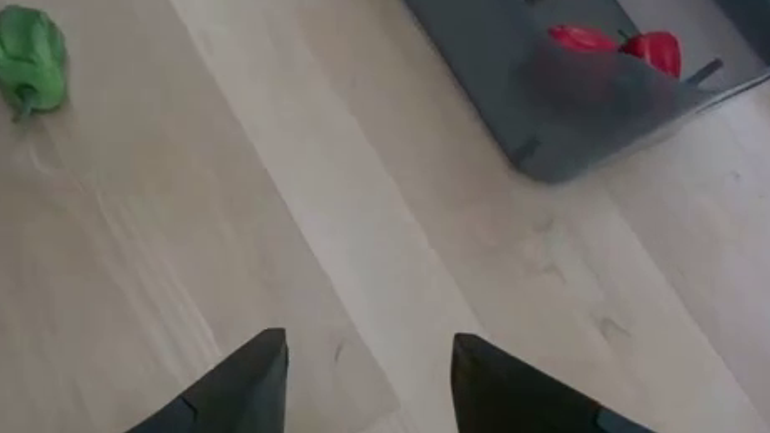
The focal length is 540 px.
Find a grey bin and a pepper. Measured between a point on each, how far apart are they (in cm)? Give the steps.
Grey bin: pixel (572, 91), depth: about 19.4 cm
Pepper: pixel (25, 52), depth: about 18.6 cm
Offset in the image plane: about 19.3 cm
Depth offset = 19.4 - 18.6 = 0.8 cm
Total distance = sqrt(offset in the image plane^2 + depth offset^2) = sqrt(19.3^2 + 0.8^2) = 19.3 cm
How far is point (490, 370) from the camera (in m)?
0.086
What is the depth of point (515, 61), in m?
0.211
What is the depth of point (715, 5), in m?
0.299
